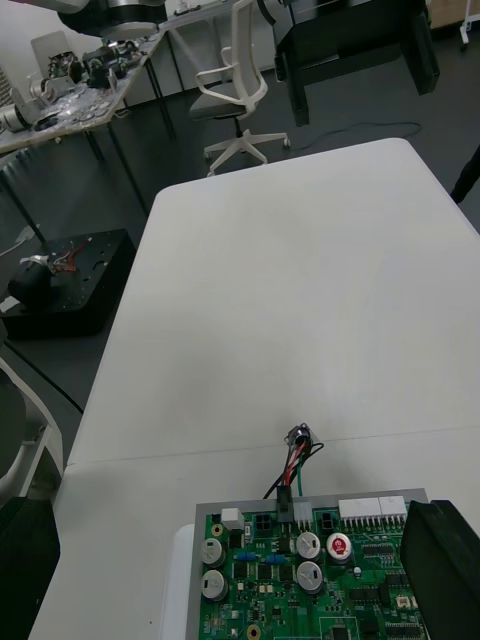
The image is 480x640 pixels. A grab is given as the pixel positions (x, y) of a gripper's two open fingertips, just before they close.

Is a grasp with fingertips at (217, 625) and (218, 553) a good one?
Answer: Yes

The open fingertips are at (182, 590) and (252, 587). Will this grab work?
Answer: Yes

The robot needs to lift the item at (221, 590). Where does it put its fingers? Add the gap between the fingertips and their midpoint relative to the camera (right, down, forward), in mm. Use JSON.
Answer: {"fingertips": [[195, 589], [238, 583]], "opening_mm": 33, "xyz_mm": [-13, 201, 295]}

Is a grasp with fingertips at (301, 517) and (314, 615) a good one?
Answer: Yes

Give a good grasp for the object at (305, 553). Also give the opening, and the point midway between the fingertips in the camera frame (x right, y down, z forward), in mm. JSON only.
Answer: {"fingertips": [[309, 525], [311, 605]], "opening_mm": 52, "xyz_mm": [57, 181, 291]}

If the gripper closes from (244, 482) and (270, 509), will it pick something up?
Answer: No

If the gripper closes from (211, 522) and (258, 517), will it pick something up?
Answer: Yes

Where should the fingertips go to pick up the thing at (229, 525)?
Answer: [[234, 542], [235, 500]]

